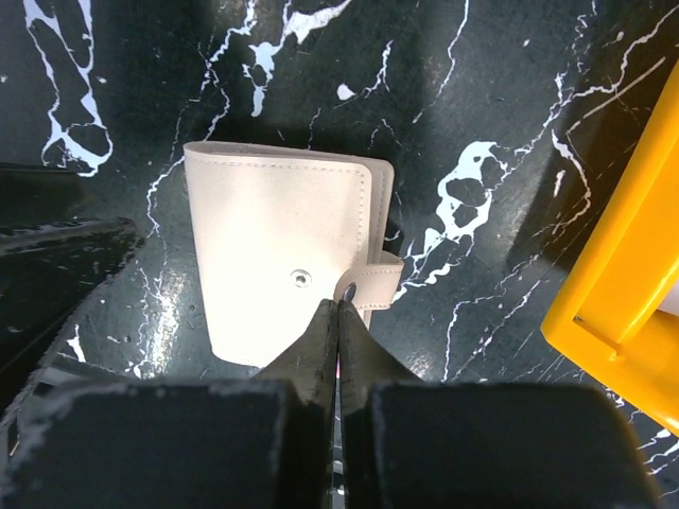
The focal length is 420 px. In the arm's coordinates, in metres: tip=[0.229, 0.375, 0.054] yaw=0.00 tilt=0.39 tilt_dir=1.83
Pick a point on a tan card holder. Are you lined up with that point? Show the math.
Tan card holder: pixel (289, 222)
Going straight down, the gripper lands at: (343, 287)
Offset right in the image ≈ -0.021 m
Offset up in the image ≈ 0.025 m
Image right, in the arm's axes = (cos(yaw), sin(yaw)) = (cos(0.00), sin(0.00)) = (1.000, 0.000)
Image up, in the arm's axes = (-sin(yaw), cos(yaw)) = (0.000, 1.000)
Move = offset right * image right + offset up * image up = -0.021 * (1.000, 0.000) + 0.025 * (0.000, 1.000) = (-0.021, 0.025) m
Goal = tip + move = (0.229, 0.375) + (-0.021, 0.025) = (0.208, 0.400) m
Length of the move = sqrt((-0.021)^2 + 0.025^2) = 0.033 m
Lined up (within 0.02 m)? 0.033 >= 0.02, so no
